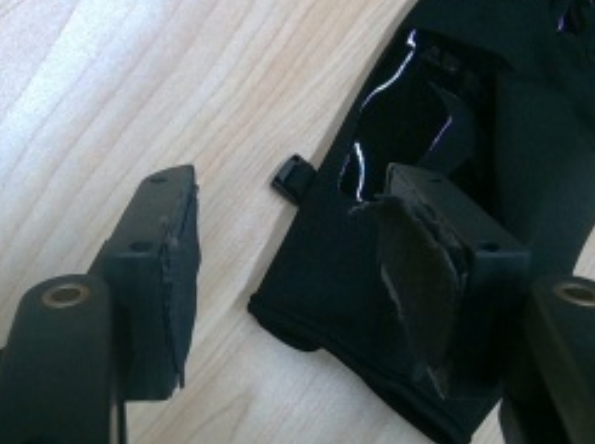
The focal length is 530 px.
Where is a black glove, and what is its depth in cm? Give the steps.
Pixel: (525, 69)
Edge pixels: (359, 92), (590, 227)
Apparent size = sqrt((590 - 359)^2 + (227 - 92)^2) = 268 px
Actual size ≈ 9.0 cm
Depth = focal length * actual size / apparent size = 530 * 9.0 / 268 = 17.8 cm
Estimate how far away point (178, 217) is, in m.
0.092
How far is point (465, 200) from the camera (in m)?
0.095
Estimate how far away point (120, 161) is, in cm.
16.6
